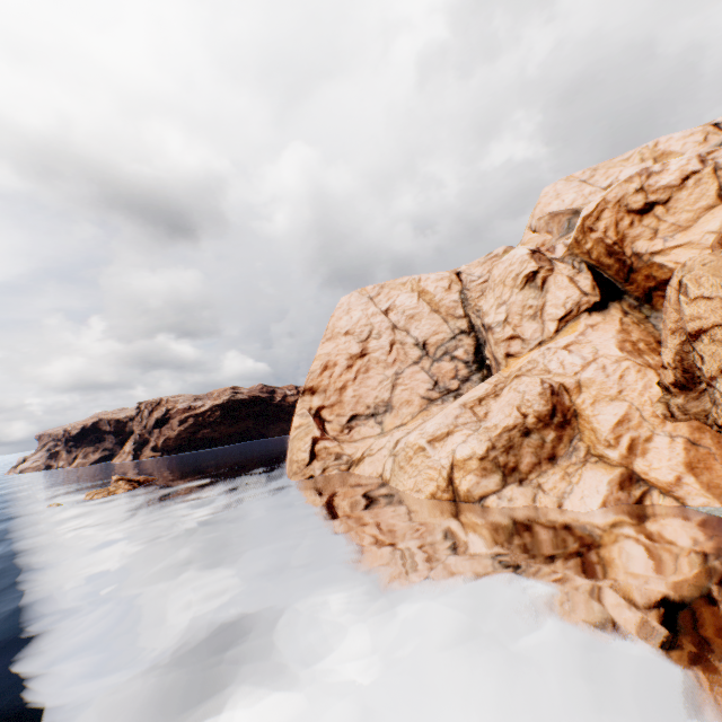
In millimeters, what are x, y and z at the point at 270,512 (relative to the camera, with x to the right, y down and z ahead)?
(-7885, 13174, 31344)

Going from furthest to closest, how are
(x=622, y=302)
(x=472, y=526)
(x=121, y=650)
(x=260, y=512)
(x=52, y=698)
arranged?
(x=622, y=302) > (x=260, y=512) > (x=472, y=526) > (x=121, y=650) > (x=52, y=698)

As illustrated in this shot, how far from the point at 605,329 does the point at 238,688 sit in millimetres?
35532

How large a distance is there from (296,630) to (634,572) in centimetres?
1436

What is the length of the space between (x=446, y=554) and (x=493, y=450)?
399 inches

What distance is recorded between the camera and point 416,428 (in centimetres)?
4019

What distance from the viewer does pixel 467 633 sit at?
13180mm

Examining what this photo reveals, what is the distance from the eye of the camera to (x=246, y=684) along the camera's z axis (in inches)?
485

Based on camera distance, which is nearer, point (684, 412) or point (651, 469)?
point (651, 469)

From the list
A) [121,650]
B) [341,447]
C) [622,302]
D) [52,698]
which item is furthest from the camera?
[341,447]

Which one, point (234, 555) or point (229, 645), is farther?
point (234, 555)

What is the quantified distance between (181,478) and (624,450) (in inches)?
2216

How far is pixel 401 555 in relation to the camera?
65.0ft

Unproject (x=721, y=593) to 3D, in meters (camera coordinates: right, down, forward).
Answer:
(13.18, 8.52, 13.20)

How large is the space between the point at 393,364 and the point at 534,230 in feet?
101

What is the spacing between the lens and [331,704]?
11016mm

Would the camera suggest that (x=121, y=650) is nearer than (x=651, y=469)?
Yes

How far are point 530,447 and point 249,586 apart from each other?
2043 cm

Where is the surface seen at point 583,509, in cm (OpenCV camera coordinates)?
(1354, 901, 2194)

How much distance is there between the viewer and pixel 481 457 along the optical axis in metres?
27.2

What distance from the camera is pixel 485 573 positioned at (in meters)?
16.8

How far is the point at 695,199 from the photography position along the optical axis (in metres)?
30.8

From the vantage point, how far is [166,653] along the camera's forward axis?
14539 mm
